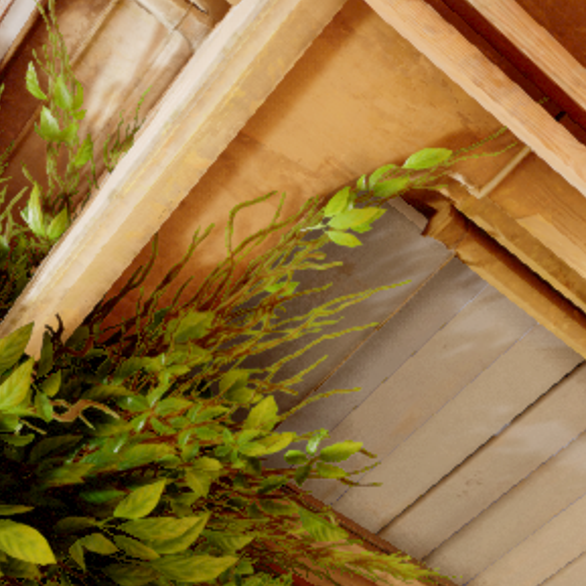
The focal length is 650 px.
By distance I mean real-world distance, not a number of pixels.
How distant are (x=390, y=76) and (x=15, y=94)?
1.18 meters

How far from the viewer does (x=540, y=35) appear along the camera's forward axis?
1661mm

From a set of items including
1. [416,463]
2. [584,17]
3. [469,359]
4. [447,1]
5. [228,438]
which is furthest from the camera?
[416,463]

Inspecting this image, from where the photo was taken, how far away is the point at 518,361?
9.15 ft

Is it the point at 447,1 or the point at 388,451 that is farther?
the point at 388,451

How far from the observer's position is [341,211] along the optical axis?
203 centimetres

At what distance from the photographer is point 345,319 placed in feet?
8.01

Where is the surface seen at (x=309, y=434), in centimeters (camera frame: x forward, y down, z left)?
(245, 49, -4)

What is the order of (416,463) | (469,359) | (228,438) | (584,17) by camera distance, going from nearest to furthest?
(584,17)
(228,438)
(469,359)
(416,463)

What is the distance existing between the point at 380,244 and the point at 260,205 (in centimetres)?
51

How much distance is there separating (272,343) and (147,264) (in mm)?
516

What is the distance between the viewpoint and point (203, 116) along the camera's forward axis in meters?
1.69

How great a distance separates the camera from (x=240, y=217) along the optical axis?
2.00 meters

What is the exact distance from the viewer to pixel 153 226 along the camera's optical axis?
1921 millimetres

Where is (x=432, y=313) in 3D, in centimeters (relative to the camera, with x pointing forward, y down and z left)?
(261, 6, -50)

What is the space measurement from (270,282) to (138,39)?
2.90ft

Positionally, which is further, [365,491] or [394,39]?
[365,491]

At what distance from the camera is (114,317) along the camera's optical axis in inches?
82.4

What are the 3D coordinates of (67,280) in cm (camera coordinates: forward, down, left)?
(185, -4, 67)

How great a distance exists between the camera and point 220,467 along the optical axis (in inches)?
94.5

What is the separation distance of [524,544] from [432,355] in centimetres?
116

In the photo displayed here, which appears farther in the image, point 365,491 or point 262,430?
point 365,491

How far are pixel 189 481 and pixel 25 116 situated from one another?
1.41m
